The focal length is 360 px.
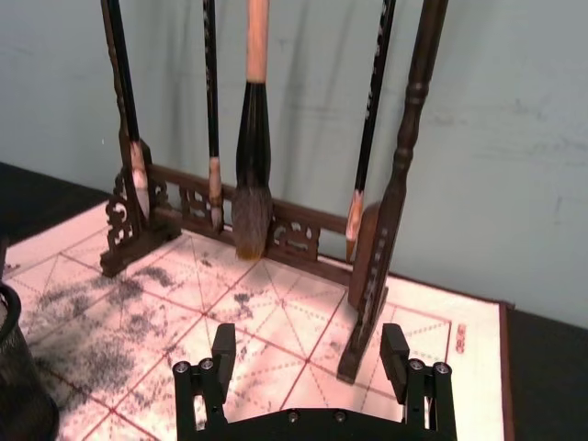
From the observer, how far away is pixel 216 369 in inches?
5.63

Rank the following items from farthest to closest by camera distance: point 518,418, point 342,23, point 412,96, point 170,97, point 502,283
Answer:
point 170,97, point 502,283, point 342,23, point 518,418, point 412,96

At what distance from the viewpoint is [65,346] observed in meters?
0.28

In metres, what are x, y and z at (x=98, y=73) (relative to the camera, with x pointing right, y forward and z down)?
(-0.251, 0.457, -0.190)

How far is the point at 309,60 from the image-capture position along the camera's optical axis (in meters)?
0.35

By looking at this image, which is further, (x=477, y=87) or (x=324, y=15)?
(x=324, y=15)

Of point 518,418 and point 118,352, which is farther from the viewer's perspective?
point 118,352

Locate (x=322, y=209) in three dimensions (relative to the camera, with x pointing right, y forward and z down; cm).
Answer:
(3.2, 41.0, -1.4)

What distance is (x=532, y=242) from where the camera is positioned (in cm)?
33.3

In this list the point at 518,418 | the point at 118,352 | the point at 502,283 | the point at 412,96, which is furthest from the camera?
the point at 502,283

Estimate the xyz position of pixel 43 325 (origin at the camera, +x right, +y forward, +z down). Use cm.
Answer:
(-21.2, 30.1, 8.8)

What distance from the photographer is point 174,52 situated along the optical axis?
1.333ft

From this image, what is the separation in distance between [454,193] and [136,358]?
1.028 feet

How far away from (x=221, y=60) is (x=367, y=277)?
28.2cm

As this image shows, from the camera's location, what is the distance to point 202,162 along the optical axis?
0.45m

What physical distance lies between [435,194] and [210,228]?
21.9cm

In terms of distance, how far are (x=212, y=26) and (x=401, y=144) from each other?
15.4 centimetres

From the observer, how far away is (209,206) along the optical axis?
334 millimetres

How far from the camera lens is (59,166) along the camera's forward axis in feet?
1.84

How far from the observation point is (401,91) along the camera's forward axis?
0.33m

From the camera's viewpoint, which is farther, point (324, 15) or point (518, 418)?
point (324, 15)

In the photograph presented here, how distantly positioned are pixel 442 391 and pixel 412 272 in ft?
0.87

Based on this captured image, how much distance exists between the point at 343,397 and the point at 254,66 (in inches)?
9.33
